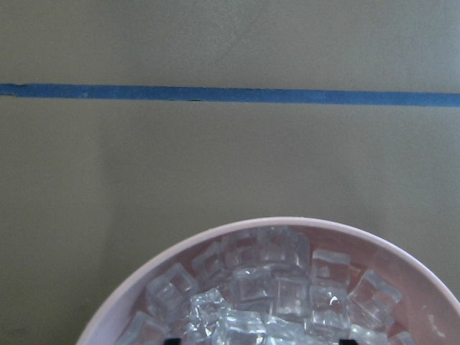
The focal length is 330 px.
[INFO] grip width for the ice cube at (x=329, y=265) (cm): 2.3
[INFO] depth to the ice cube at (x=329, y=265) (cm): 19.7
